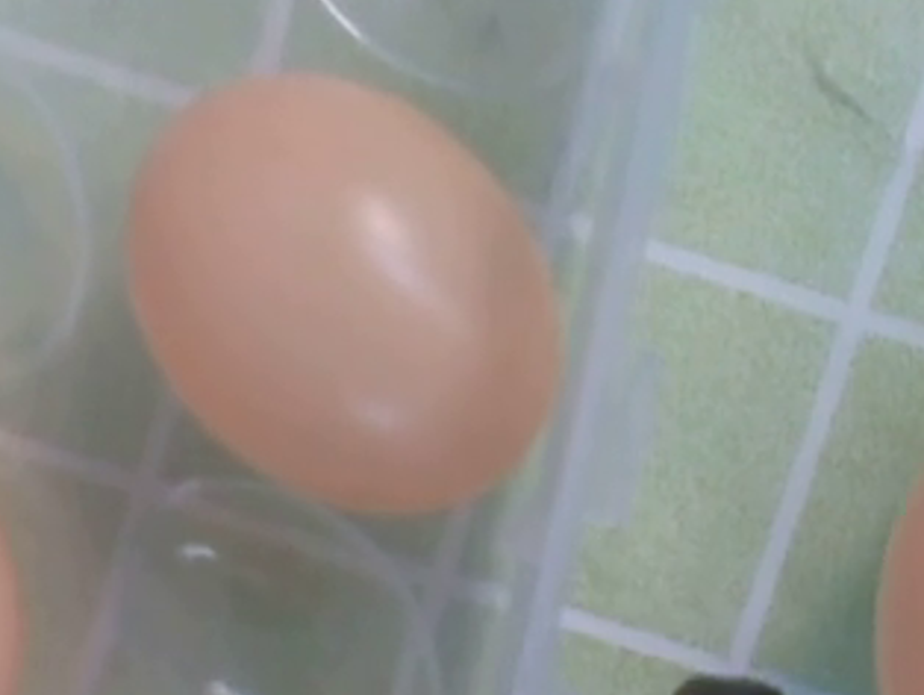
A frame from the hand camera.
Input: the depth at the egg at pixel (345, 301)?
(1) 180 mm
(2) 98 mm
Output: 1
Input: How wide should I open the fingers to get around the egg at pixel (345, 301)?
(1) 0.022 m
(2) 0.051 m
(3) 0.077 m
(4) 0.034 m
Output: 2
